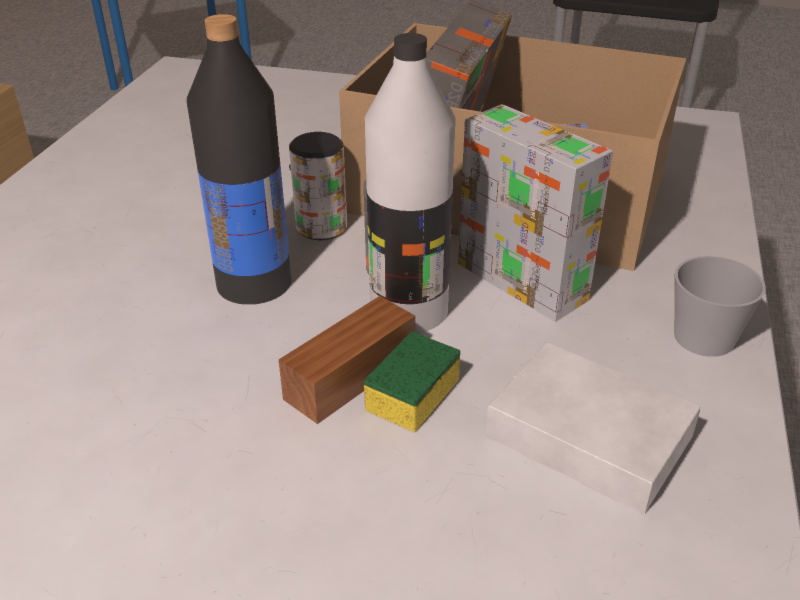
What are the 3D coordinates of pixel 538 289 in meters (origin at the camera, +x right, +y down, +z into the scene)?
(0.153, -0.012, 0.946)

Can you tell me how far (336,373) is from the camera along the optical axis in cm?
81.0

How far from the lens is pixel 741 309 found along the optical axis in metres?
0.85

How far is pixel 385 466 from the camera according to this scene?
778 mm

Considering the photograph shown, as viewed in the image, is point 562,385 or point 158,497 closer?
point 158,497

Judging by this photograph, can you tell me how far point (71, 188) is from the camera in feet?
3.90

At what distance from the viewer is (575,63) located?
117.0 centimetres

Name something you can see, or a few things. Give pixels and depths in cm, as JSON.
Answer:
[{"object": "cup", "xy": [707, 318], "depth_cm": 86.3}, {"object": "box", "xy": [531, 208], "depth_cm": 90.3}]

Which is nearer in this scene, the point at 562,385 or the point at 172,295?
the point at 562,385

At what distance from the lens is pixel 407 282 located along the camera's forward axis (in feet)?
2.92

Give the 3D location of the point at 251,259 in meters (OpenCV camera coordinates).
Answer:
(-0.163, -0.044, 0.938)

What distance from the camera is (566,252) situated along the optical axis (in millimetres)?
894

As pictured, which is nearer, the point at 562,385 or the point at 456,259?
the point at 562,385

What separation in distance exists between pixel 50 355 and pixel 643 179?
0.67m

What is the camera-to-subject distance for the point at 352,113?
1.05 metres

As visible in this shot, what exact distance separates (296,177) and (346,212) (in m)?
0.09

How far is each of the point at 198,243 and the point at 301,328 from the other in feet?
0.74

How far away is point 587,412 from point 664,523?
0.12m
